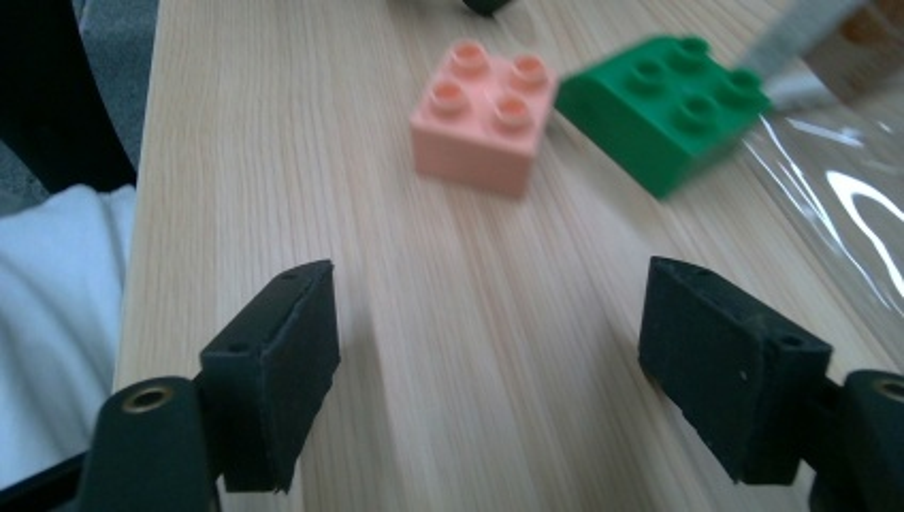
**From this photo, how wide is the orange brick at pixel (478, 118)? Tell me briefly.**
The physical width of the orange brick at pixel (478, 118) comes out to 32 millimeters.

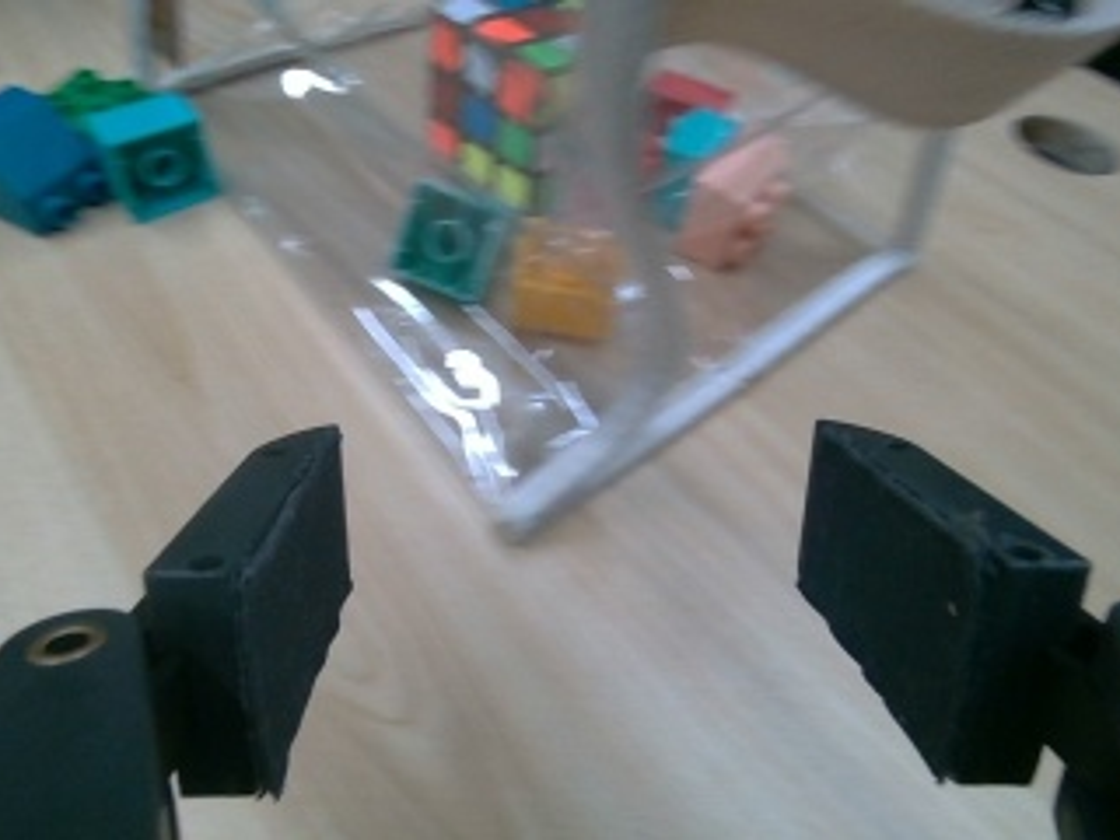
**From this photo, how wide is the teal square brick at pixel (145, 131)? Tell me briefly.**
The physical width of the teal square brick at pixel (145, 131) comes out to 33 millimeters.

